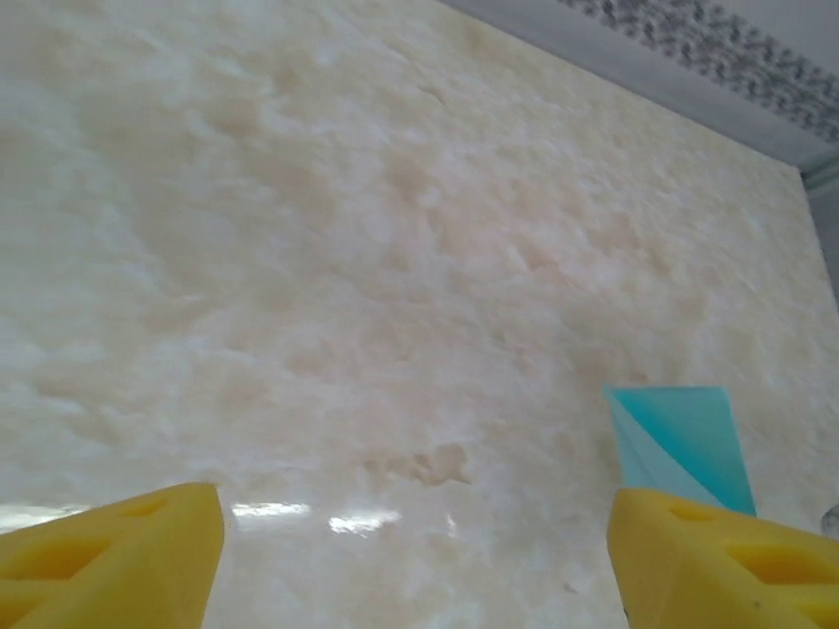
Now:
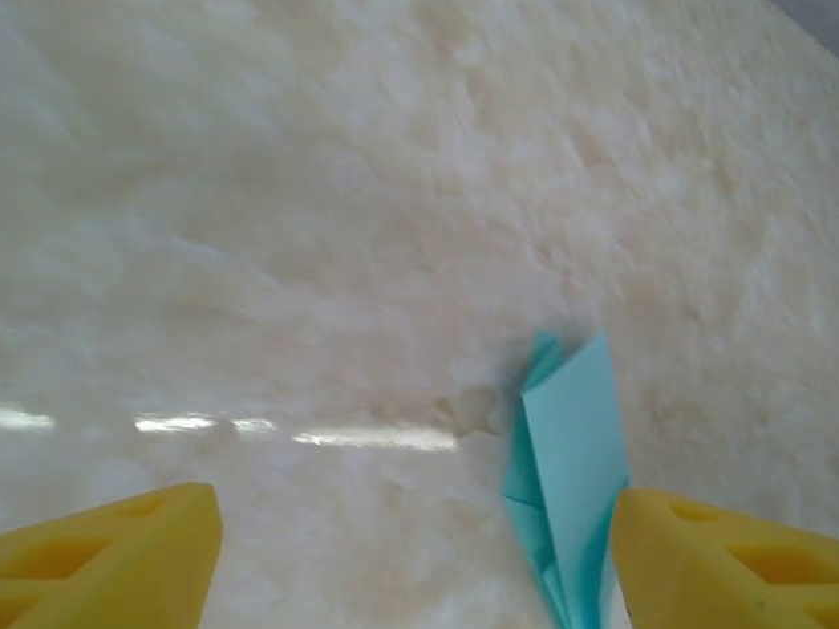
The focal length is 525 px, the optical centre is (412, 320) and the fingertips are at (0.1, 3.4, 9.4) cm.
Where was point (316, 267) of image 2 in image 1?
[321, 363]
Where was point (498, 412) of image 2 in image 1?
[468, 464]
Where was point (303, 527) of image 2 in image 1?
[316, 555]
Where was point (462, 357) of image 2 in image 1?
[436, 423]
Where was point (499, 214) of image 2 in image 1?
[460, 312]
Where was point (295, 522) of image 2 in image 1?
[310, 551]
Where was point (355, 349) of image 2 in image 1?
[351, 420]
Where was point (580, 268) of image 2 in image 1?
[532, 348]
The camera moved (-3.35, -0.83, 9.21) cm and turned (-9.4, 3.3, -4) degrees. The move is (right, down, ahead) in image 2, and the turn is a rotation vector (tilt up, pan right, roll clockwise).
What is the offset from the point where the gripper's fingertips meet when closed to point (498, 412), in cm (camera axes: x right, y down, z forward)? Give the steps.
Same point in image 1: (468, 464)
Lens distortion: small
Without the rotation = (468, 464) rotated by (9.4, -3.3, 4) degrees = (429, 377)
Disparity in x = 429 − 498 = -69 px
Pixels from centre = 429 − 412 = 17 px
Depth = (focal length × move right − pixels from centre × move ahead) ÷ disparity = (525 × (-3.35) − 17 × 9.21) ÷ (-69) = (-1758.75 − 156.57) ÷ (-69) = -1915.32 ÷ (-69) = 27.8 cm
Right of the camera = (x − centre x) × depth ÷ focal length = (498 − 412) × 27.8 ÷ 525 = 4.6 cm
Down from the camera = (y − centre y) × depth ÷ focal length = (412 − 320) × 27.8 ÷ 525 = 4.9 cm
From the fingertips = (right, down, depth) − fingertips = (4.6, 4.9, 27.8) − (0.1, 3.4, 9.4) = (4.5, 1.5, 18.4) cm
Is that point where the fingertips would close? no
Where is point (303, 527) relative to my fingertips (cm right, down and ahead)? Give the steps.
Same point in image 1: (316, 555)
Lens distortion: small
Without the rotation = (316, 555) rotated by (9.4, -3.3, 4) degrees = (278, 452)
Disparity in y = 452 − 527 = -75 px
Pixels from centre = 452 − 320 = 132 px
Depth = (focal length × move down − pixels from centre × move ahead) ÷ disparity = (525 × (-0.83) − 132 × 9.21) ÷ (-75) = (-435.75 − 1215.72) ÷ (-75) = -1651.47 ÷ (-75) = 22.0 cm
Right of the camera = (x − centre x) × depth ÷ focal length = (303 − 412) × 22.0 ÷ 525 = -4.6 cm
Down from the camera = (y − centre y) × depth ÷ focal length = (527 − 320) × 22.0 ÷ 525 = 8.7 cm
From the fingertips = (right, down, depth) − fingertips = (-4.6, 8.7, 22.0) − (0.1, 3.4, 9.4) = (-4.7, 5.3, 12.6) cm
Is that point where the fingertips would close? no
